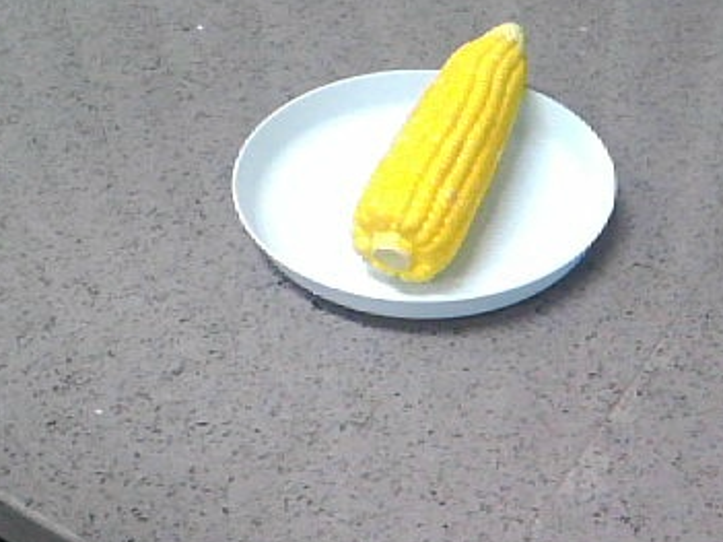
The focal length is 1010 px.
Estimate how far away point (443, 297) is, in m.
0.436
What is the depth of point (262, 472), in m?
0.394
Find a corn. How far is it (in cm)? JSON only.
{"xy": [441, 126], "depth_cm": 46.5}
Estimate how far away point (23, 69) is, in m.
0.571
